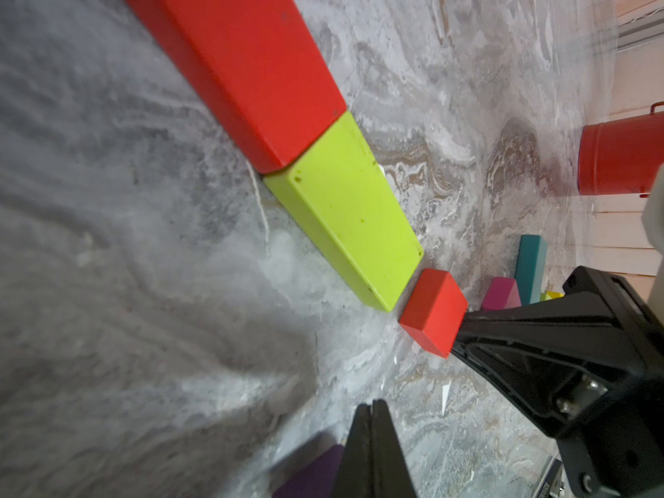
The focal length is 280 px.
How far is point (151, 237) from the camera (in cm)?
6.4
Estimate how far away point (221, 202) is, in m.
0.07
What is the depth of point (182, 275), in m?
0.07
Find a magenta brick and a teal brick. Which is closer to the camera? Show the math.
Magenta brick: at (500, 293), depth ≈ 19.3 cm
Teal brick: at (530, 271), depth ≈ 22.8 cm
Comparison: 19.3 < 22.8
Answer: magenta brick
